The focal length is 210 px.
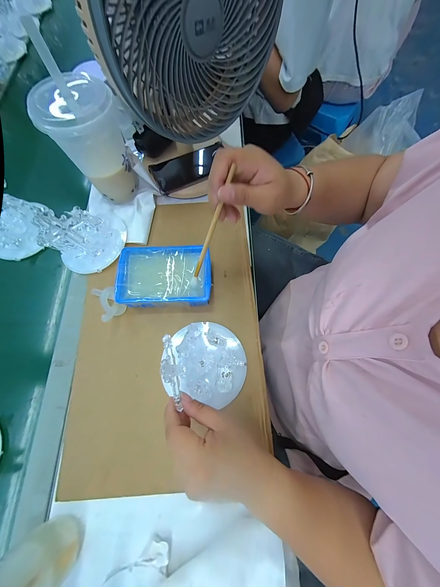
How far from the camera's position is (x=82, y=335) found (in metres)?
0.346

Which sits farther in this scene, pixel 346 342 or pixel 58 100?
pixel 58 100

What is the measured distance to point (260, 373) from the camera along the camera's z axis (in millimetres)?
329

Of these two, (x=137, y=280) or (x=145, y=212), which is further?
(x=145, y=212)

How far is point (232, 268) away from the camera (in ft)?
1.270

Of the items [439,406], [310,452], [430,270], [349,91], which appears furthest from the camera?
[349,91]

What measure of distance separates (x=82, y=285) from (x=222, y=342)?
273mm

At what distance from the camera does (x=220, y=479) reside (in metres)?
0.187

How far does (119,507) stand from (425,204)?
49.4 centimetres

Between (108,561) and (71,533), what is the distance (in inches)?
2.34

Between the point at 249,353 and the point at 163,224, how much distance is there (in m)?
0.290

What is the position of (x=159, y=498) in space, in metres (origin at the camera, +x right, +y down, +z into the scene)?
(-0.081, 0.274, 0.279)

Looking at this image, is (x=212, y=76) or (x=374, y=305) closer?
(x=374, y=305)

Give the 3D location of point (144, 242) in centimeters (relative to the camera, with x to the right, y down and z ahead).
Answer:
(-14.4, -9.7, 39.5)

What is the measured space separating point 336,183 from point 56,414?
540 millimetres

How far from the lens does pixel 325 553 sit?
20.8cm

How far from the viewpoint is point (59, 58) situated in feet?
1.142

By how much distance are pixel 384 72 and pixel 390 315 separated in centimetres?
125.5

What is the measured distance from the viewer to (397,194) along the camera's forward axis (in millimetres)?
223

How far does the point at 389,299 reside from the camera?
0.638 ft

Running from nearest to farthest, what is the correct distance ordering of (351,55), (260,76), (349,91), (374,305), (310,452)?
(374,305), (260,76), (310,452), (351,55), (349,91)

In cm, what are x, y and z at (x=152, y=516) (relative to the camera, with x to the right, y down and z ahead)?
(-8.9, 29.4, 27.4)

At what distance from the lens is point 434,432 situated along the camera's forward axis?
0.474 ft
